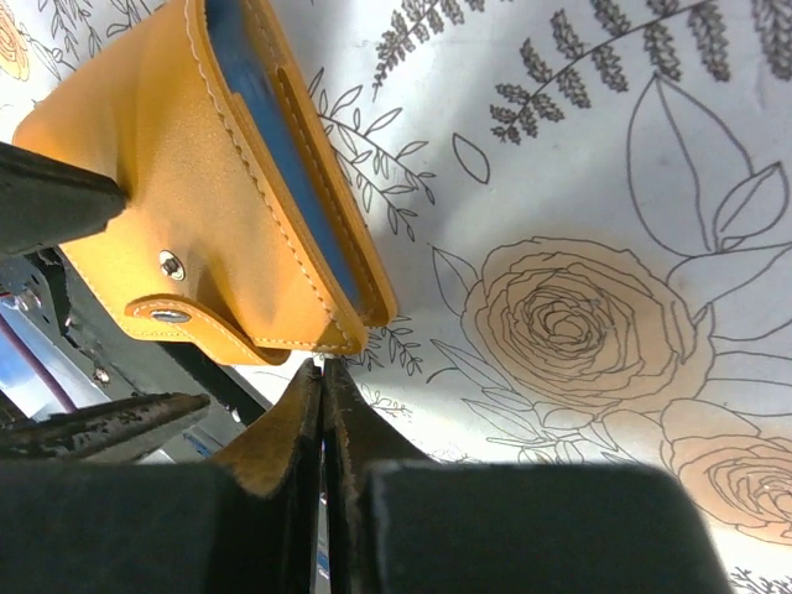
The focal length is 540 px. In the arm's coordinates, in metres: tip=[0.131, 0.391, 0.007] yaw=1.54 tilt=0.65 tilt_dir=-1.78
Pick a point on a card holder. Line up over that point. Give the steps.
Card holder: pixel (232, 266)
Spot straight below the gripper: (330, 362)
Error right in the picture ≈ -0.013 m
Error up in the picture ≈ 0.042 m
Picture right, in the arm's axes = (cos(yaw), sin(yaw)) = (cos(1.54), sin(1.54)) = (0.031, 1.000)
Picture up, in the arm's axes = (-sin(yaw), cos(yaw)) = (-1.000, 0.031)
Move = error right × picture right + error up × picture up = -0.013 × (0.031, 1.000) + 0.042 × (-1.000, 0.031) = (-0.042, -0.012) m
Target = tip + move = (0.131, 0.391) + (-0.042, -0.012) = (0.089, 0.379) m
Length of the move = √((-0.042)² + (-0.012)²) = 0.044 m
Lined up before moving (within 0.02 m)? 0.044 ≥ 0.02, so no
